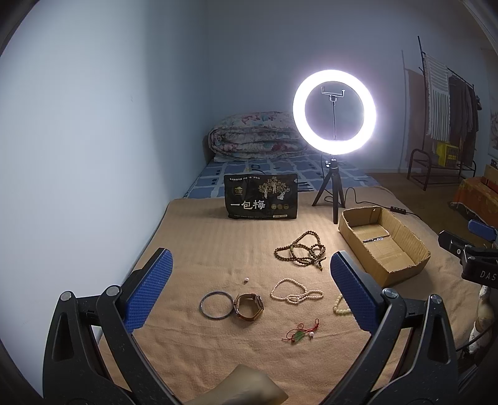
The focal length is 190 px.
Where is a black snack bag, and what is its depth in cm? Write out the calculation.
Pixel: (253, 196)
Endpoints: (224, 195), (297, 196)
Span in pixels = sqrt((297 - 224)**2 + (196 - 195)**2) = 73 px
Physical span ~ 23.4 cm
Distance from the camera = focal length * physical span / span in pixels = 190 * 23.4 / 73 = 60.9 cm
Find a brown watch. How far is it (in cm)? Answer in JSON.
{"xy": [258, 301], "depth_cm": 33.1}
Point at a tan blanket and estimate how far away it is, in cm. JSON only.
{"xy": [192, 350], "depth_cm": 24.5}
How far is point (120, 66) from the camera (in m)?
0.35
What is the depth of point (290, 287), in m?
0.37
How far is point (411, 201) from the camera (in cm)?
124.2
